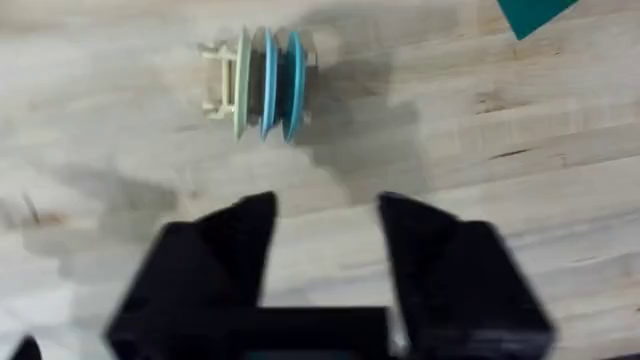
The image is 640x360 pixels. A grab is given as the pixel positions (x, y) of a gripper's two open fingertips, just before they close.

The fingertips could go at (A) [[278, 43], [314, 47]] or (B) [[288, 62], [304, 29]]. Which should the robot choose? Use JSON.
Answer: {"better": "A", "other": "finger_hits_object"}

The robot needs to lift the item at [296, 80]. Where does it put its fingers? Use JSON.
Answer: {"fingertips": [[276, 89], [315, 91]]}

